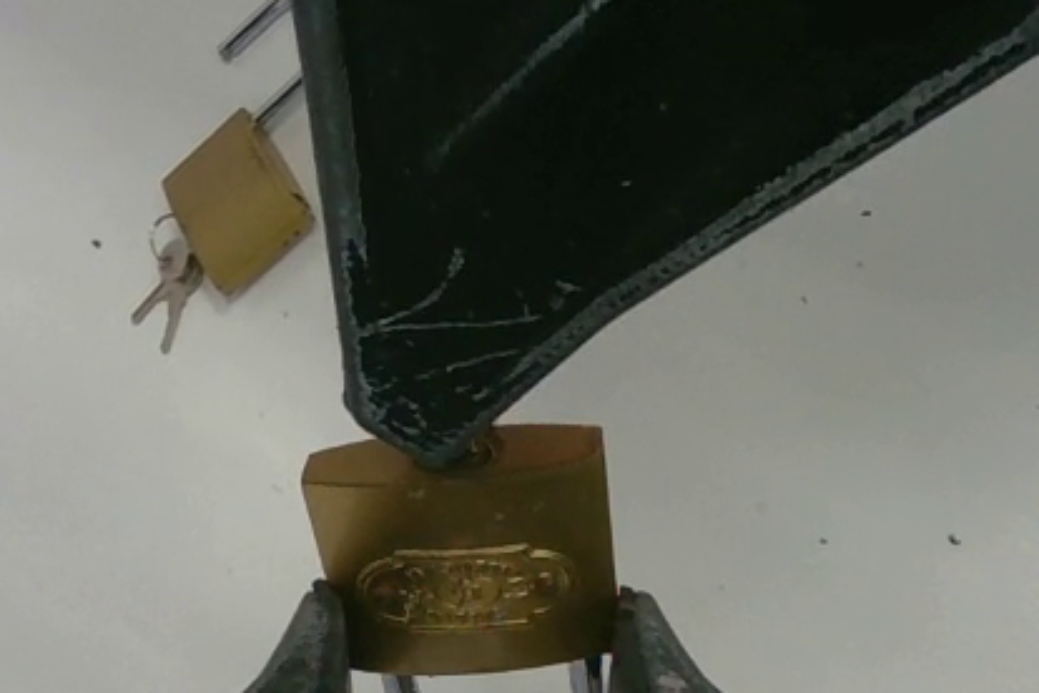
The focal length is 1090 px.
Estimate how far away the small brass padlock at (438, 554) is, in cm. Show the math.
Real size ≈ 3.6 cm
Opposite edges: (325, 567), (609, 537)
Apparent size = √((609 - 325)² + (567 - 537)²) = 286 px
Depth = focal length · real size / apparent size = 1090 · 3.6 / 286 = 13.7 cm
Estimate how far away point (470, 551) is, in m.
0.133
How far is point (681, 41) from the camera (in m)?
0.089
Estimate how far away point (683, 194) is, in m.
0.099
